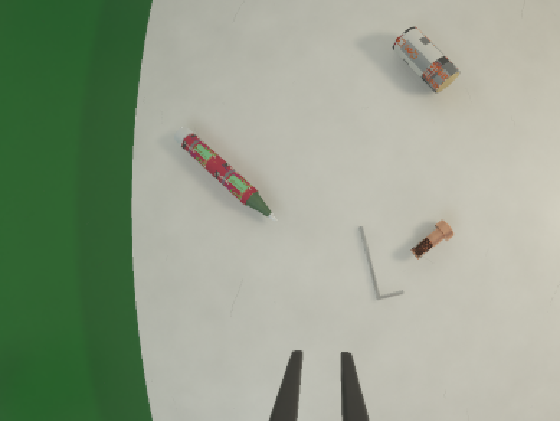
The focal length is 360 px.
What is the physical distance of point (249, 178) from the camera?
35.3 cm

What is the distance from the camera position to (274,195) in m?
0.35

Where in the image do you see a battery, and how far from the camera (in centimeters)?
(425, 59), 29.1 centimeters

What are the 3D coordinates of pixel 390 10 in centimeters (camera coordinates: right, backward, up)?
(11.0, -33.3, 21.7)

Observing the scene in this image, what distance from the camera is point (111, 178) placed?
62.8cm

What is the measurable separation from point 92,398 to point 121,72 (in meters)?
0.60

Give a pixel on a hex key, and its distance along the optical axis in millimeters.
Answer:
(372, 270), 315 millimeters

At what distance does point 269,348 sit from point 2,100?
47.6cm

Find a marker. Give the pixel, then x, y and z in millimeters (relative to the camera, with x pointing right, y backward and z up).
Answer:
(222,170), at (-55, -341, 38)

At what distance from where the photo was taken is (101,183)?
1.965 feet

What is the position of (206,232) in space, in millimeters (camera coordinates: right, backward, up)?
(-74, -360, -21)

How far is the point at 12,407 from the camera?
34.0 centimetres

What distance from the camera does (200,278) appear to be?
1.175 ft

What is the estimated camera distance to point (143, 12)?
0.70 m

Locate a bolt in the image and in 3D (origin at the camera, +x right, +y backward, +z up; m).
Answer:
(434,238), at (0.134, -0.293, -0.022)

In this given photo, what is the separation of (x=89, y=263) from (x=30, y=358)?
7.73 inches

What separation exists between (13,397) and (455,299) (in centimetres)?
55.6

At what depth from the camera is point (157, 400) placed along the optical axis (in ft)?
1.19
